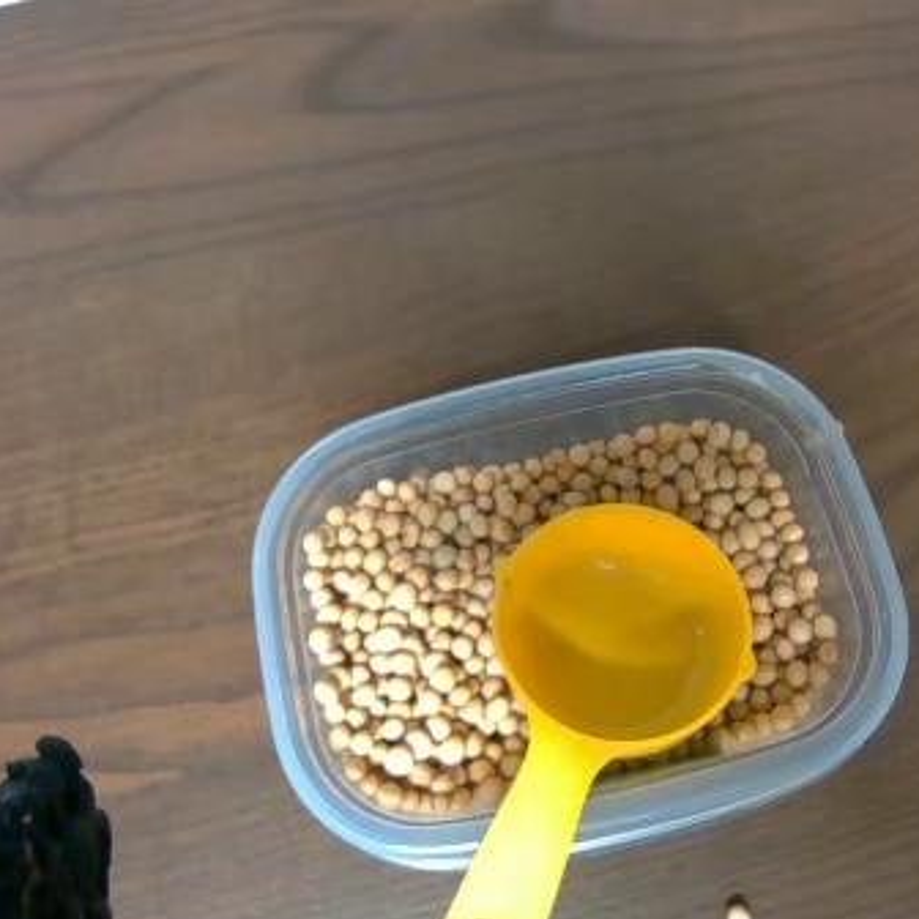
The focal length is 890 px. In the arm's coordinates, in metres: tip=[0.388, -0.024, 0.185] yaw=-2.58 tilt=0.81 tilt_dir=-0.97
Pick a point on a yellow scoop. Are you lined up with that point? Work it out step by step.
Yellow scoop: at (622, 624)
Going straight down, the gripper lands at: (532, 830)
Gap right in the picture: about 0.023 m
Gap up in the picture: about 0.051 m
Picture right, in the arm's axes = (cos(yaw), sin(yaw)) = (cos(-2.58), sin(-2.58)) = (-0.846, -0.533)
Picture up, in the arm's axes = (-sin(yaw), cos(yaw)) = (0.533, -0.846)
Move = gap right * picture right + gap up * picture up = 0.023 * (-0.846, -0.533) + 0.051 * (0.533, -0.846) = (0.008, -0.055) m
Goal = tip + move = (0.388, -0.024) + (0.008, -0.055) = (0.396, -0.079) m
Length of the move = sqrt(0.008^2 + (-0.055)^2) = 0.056 m
Lined up (within 0.02 m)? 0.056 >= 0.02, so no
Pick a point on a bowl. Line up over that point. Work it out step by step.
Bowl: at (512, 419)
Going straight down, the gripper lands at: (532, 830)
Gap right in the picture: about -0.006 m
Gap up in the picture: about 0.108 m
Picture right, in the arm's axes = (cos(yaw), sin(yaw)) = (cos(-2.58), sin(-2.58)) = (-0.846, -0.533)
Picture up, in the arm's axes = (-sin(yaw), cos(yaw)) = (0.533, -0.846)
Move = gap right * picture right + gap up * picture up = -0.006 * (-0.846, -0.533) + 0.108 * (0.533, -0.846) = (0.063, -0.088) m
Goal = tip + move = (0.388, -0.024) + (0.063, -0.088) = (0.451, -0.112) m
Length of the move = sqrt(0.063^2 + (-0.088)^2) = 0.108 m
Lined up before moving (within 0.02 m)? 0.108 >= 0.02, so no
